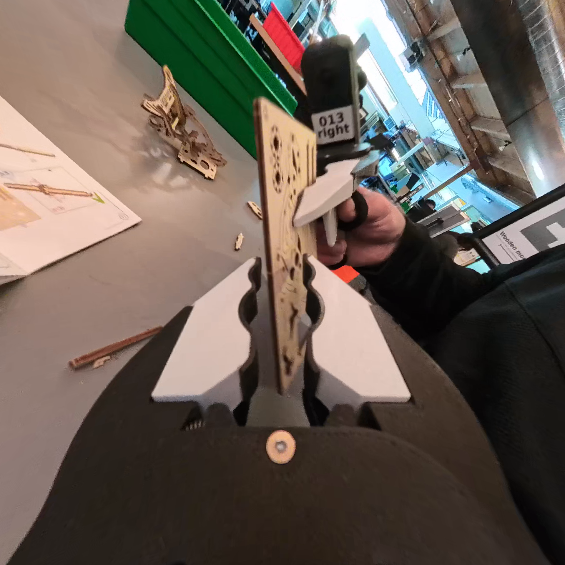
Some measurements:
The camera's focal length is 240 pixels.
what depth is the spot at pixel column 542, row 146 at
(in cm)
335.7
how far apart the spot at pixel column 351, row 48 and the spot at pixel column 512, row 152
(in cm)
697.0
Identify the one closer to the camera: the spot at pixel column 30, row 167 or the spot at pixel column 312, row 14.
spot at pixel column 30, row 167
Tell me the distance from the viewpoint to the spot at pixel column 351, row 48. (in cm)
18.8
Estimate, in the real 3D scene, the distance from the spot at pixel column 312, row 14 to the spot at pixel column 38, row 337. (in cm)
688.7
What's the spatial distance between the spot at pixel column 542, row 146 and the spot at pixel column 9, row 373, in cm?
538.3
